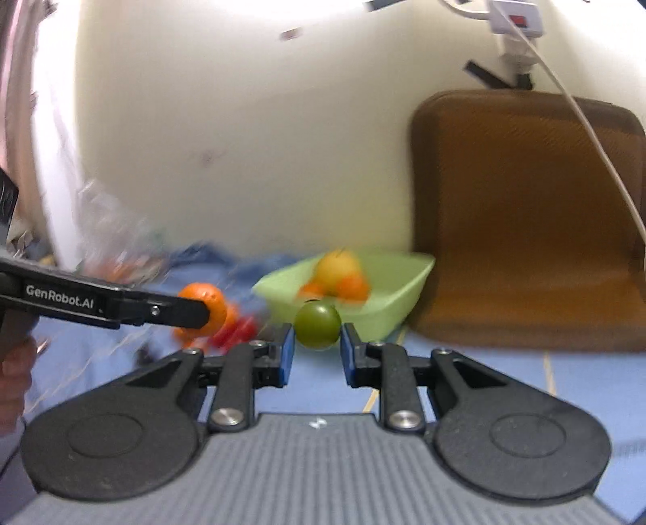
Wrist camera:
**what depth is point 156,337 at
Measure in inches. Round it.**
Point 156,337 sits about 13 in away.

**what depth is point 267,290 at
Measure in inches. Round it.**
Point 267,290 sits about 13 in away.

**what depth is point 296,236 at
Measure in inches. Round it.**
Point 296,236 sits about 19 in away.

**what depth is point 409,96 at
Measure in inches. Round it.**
Point 409,96 sits about 13 in away.

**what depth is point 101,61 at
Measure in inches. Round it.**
Point 101,61 sits about 20 in away.

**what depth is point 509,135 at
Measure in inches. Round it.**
Point 509,135 sits about 11 in away.

